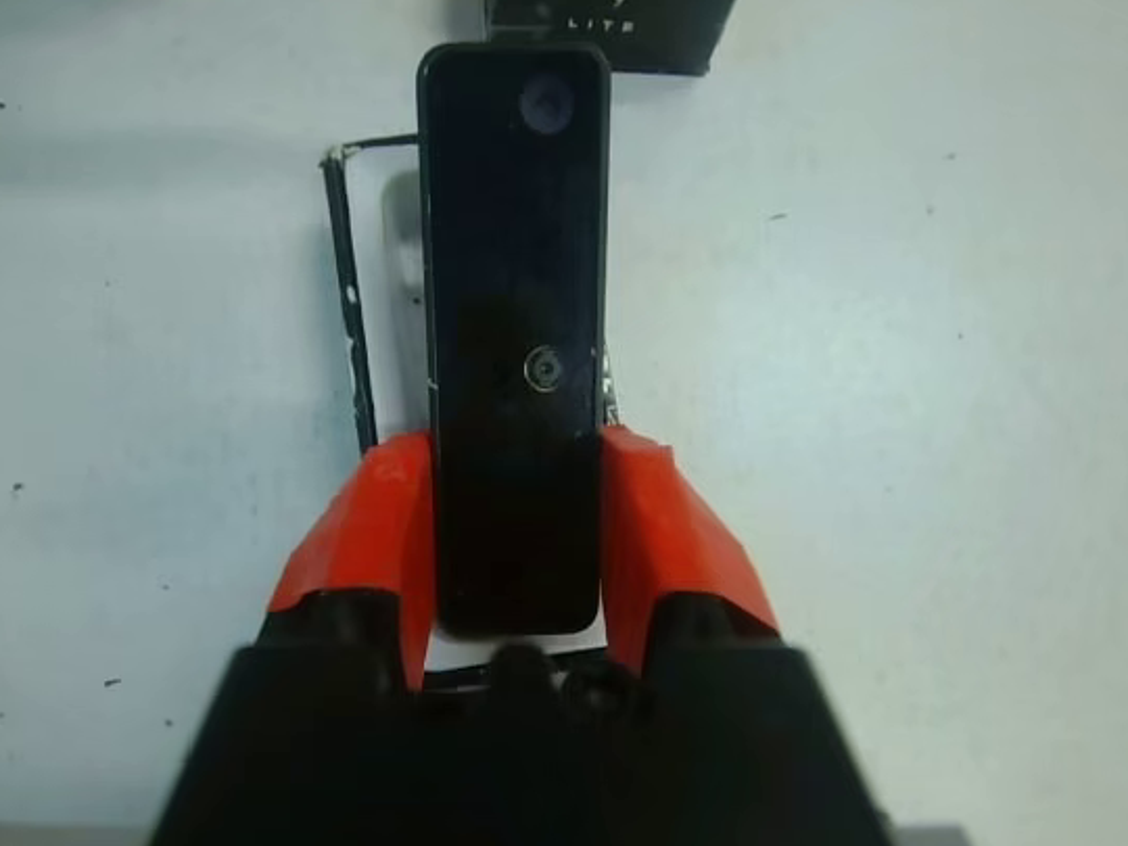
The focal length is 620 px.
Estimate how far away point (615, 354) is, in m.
0.144
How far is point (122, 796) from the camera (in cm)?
12.7
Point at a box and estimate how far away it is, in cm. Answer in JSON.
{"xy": [654, 13], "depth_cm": 13.4}
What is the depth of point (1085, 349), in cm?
14.8
